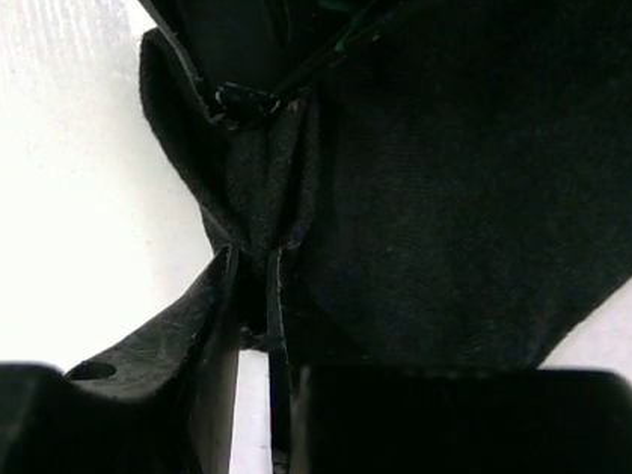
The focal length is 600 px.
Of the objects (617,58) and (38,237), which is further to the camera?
(38,237)

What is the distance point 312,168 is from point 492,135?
4.8cm

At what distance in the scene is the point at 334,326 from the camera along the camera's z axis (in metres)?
0.096

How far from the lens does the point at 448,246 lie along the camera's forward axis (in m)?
0.162

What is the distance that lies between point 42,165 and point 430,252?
11.3cm

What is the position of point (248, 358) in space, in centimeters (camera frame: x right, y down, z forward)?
(-2.0, 3.5, 17.5)

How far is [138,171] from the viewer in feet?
0.544

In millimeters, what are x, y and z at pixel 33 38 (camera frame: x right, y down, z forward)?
(-80, -56, 159)

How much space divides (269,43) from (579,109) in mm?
85

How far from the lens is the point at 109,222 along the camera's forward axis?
0.170 m

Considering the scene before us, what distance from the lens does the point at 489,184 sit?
15.8 cm

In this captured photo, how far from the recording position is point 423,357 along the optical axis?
0.169 meters

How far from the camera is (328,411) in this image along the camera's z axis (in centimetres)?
4.0

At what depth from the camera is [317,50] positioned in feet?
0.382

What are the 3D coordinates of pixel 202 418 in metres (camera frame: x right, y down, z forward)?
(-0.018, 0.028, 0.094)

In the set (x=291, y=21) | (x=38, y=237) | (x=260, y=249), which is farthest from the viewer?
(x=38, y=237)

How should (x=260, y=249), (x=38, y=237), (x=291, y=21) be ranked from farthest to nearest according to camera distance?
(x=38, y=237) > (x=260, y=249) > (x=291, y=21)

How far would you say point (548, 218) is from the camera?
0.159 metres

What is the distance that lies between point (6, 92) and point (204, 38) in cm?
8.1

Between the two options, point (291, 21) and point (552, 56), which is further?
point (552, 56)

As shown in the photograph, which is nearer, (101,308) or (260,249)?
(260,249)

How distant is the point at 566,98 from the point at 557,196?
25 mm

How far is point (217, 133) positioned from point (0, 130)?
0.071 metres
